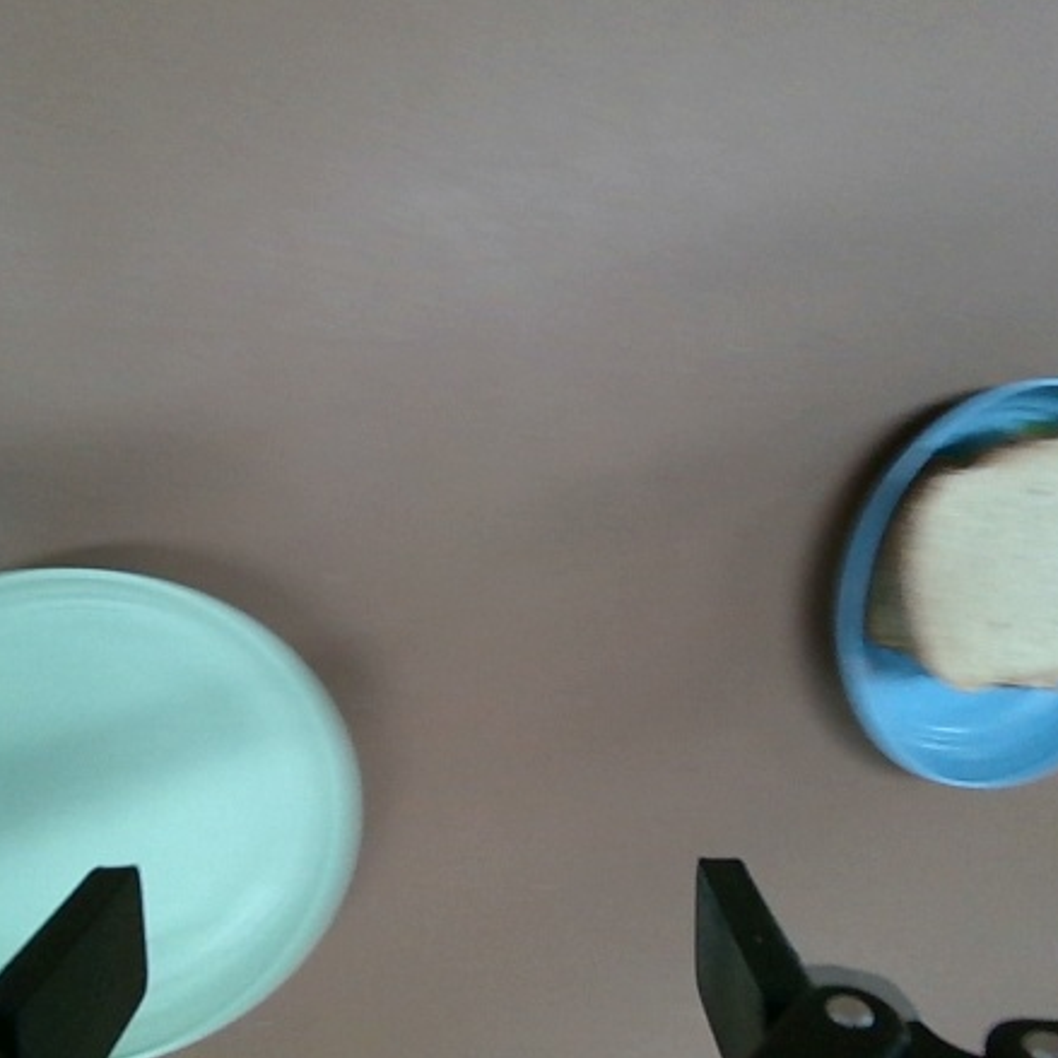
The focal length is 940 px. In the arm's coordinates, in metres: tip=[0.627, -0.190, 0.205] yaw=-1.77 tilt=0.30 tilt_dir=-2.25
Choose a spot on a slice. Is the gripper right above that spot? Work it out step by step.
Slice: at (1042, 562)
Where the gripper would land: (312, 575)
Gap right in the image ≈ 0.314 m
Gap up in the image ≈ -0.013 m
Image right, in the arm's axes = (cos(yaw), sin(yaw)) = (cos(-1.77), sin(-1.77)) = (-0.198, -0.980)
Image up, in the arm's axes = (-sin(yaw), cos(yaw)) = (0.980, -0.198)
Move = gap right × image right + gap up × image up = 0.314 × (-0.198, -0.980) + (-0.013) × (0.980, -0.198) = (-0.075, -0.305) m
New position = tip + move = (0.627, -0.190) + (-0.075, -0.305) = (0.552, -0.495) m
Distance to move = √((-0.075)² + (-0.305)²) = 0.314 m
Lined up (within 0.02 m)? 0.314 ≥ 0.02, so no
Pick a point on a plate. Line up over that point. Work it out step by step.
Plate: at (20, 731)
Where the gripper would land: (312, 575)
Gap right in the image ≈ -0.110 m
Gap up in the image ≈ -0.047 m
Image right, in the arm's axes = (cos(yaw), sin(yaw)) = (cos(-1.77), sin(-1.77)) = (-0.198, -0.980)
Image up, in the arm's axes = (-sin(yaw), cos(yaw)) = (0.980, -0.198)
Move = gap right × image right + gap up × image up = -0.110 × (-0.198, -0.980) + (-0.047) × (0.980, -0.198) = (-0.024, 0.117) m
New position = tip + move = (0.627, -0.190) + (-0.024, 0.117) = (0.603, -0.073) m
Distance to move = √((-0.024)² + 0.117²) = 0.119 m
Lined up before the move (within 0.02 m)? 0.119 ≥ 0.02, so no
